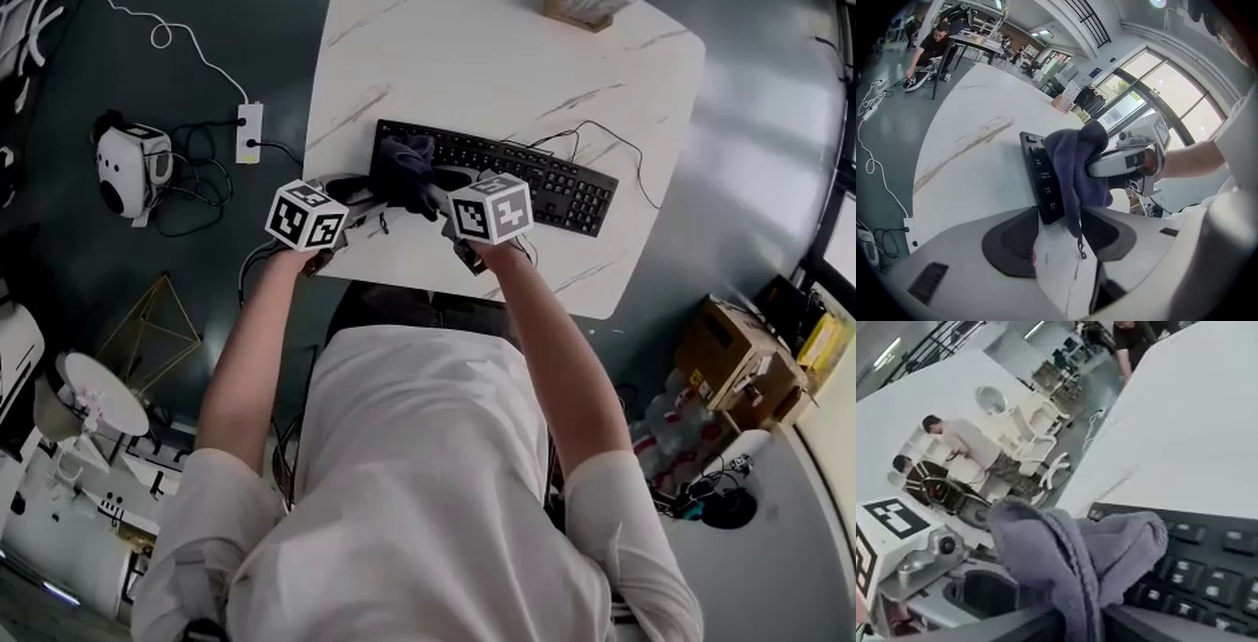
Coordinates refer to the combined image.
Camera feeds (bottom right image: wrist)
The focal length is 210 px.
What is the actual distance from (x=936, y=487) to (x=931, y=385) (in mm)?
2131

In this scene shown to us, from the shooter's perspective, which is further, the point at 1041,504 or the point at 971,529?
the point at 971,529

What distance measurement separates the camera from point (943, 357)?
16.236ft

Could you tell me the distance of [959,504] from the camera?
90.46 inches

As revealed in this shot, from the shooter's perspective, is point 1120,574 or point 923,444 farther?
point 923,444

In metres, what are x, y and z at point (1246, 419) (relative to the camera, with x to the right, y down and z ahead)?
(0.146, -0.054, 0.127)

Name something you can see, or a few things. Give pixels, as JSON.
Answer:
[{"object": "cloth", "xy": [1074, 557]}]

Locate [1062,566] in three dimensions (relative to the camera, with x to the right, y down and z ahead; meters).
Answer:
(0.002, 0.037, 0.089)

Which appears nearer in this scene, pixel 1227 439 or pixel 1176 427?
pixel 1227 439

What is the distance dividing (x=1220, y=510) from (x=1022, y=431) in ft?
8.036

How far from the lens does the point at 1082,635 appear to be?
8.8 cm

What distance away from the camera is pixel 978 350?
12.184ft

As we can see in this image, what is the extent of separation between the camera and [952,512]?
2263 mm

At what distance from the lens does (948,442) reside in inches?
86.28

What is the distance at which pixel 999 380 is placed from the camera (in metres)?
3.821

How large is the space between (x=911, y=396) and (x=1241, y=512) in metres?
4.128

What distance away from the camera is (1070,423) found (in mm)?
3543

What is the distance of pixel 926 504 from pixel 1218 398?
8.605ft
